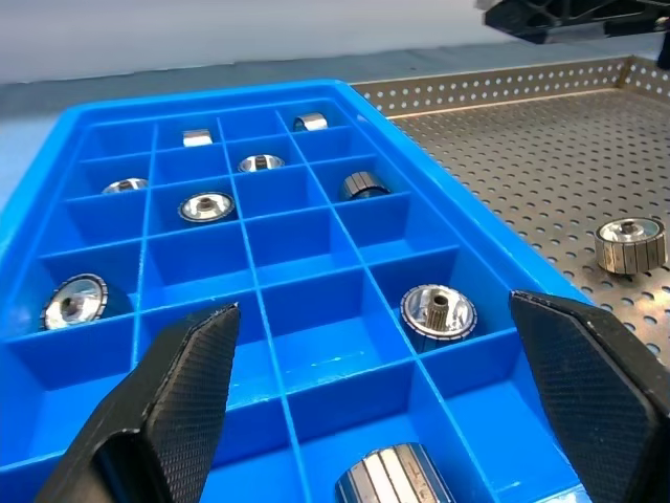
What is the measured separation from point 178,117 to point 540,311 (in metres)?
0.324

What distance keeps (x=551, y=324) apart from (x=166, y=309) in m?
0.146

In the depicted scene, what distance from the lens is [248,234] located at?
0.757ft

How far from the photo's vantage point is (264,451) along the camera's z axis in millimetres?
158

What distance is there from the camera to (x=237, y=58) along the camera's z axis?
23.98 inches

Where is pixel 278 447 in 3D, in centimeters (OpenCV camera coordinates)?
(-2.2, 7.5, 15.9)

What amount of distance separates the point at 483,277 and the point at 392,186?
102 millimetres

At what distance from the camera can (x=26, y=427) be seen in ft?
0.526

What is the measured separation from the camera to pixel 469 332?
0.178 m

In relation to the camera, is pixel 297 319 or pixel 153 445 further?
pixel 297 319

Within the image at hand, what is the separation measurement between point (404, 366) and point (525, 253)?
0.237 feet

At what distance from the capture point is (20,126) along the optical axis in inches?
16.92

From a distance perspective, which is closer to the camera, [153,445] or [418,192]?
[153,445]

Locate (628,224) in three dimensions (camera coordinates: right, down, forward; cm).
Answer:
(18.0, -1.9, 25.1)

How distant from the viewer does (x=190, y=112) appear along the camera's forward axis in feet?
1.113

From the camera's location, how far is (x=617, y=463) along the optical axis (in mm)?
66

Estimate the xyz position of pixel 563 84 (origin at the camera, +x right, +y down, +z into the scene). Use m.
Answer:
(0.275, -0.208, 0.493)

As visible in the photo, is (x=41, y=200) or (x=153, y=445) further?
(x=41, y=200)

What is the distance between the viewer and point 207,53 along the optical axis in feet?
1.954

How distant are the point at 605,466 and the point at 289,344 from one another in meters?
0.149

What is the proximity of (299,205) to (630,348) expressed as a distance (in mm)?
239

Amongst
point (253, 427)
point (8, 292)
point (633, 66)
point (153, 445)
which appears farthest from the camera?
point (633, 66)

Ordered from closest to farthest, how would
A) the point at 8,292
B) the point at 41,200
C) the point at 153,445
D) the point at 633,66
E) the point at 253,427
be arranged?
1. the point at 153,445
2. the point at 253,427
3. the point at 8,292
4. the point at 41,200
5. the point at 633,66
